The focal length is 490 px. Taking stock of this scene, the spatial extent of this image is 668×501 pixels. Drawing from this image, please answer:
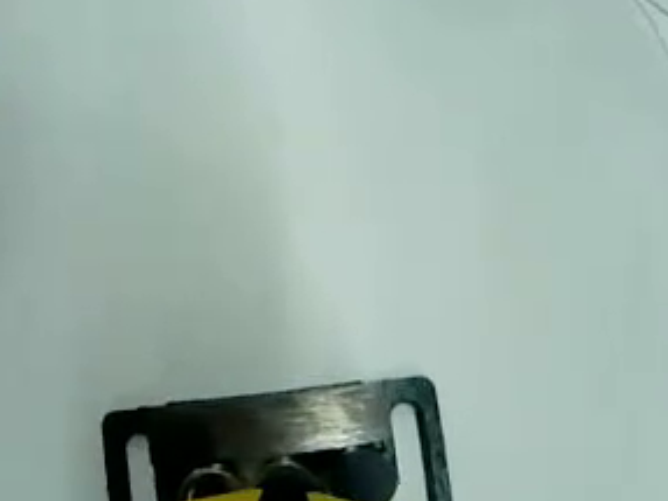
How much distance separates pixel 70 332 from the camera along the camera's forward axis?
19.3cm

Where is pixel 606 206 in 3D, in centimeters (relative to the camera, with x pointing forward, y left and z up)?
(24.9, -15.5, 2.5)

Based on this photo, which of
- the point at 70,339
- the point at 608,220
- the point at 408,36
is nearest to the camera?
the point at 70,339

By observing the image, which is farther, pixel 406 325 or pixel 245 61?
pixel 245 61

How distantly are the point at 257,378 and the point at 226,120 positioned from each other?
129 mm

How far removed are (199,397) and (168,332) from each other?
0.031 metres

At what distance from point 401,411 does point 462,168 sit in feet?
0.405

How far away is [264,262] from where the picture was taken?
0.705 ft

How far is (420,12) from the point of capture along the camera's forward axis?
28.7 cm

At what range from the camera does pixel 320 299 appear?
0.211 meters

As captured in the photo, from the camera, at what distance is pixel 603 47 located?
30.2 centimetres

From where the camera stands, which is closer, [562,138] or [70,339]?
[70,339]

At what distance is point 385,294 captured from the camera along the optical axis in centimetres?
21.5

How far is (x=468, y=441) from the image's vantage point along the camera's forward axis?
19.6 cm

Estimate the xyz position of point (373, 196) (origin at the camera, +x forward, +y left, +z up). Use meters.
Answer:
(0.233, -0.019, 0.025)

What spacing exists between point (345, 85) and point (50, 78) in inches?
6.78

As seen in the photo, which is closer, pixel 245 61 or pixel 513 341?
pixel 513 341

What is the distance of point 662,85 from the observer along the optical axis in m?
0.298

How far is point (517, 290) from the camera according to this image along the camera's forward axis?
8.80 inches

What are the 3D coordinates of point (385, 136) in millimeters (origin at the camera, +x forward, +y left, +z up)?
(246, -27, 58)

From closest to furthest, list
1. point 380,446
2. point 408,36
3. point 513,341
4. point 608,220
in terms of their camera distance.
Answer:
point 380,446, point 513,341, point 608,220, point 408,36

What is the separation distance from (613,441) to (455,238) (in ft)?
0.425

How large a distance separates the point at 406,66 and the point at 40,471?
10.92 inches
